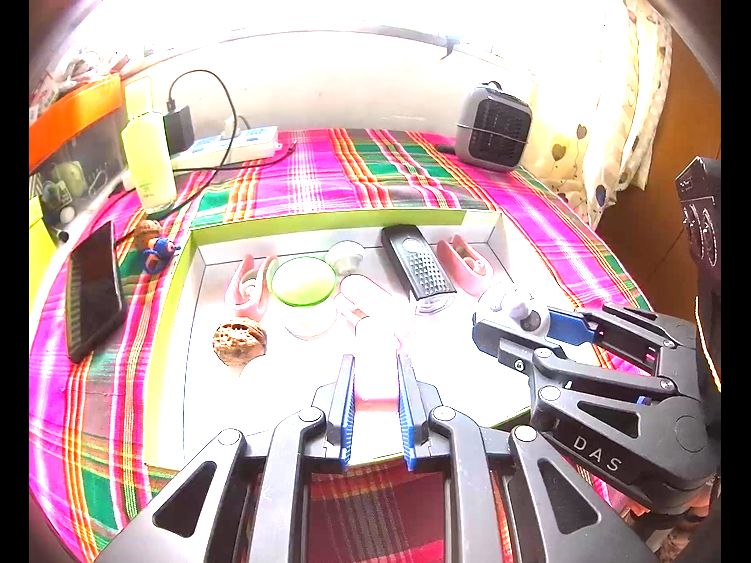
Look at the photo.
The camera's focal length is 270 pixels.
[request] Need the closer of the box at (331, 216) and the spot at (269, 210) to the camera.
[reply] the box at (331, 216)
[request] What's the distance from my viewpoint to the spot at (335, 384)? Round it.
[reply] 10 centimeters
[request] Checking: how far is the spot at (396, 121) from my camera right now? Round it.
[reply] 48 centimeters
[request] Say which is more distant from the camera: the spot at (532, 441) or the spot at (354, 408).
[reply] the spot at (354, 408)
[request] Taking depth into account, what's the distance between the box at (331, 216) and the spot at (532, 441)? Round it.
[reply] 16 centimeters
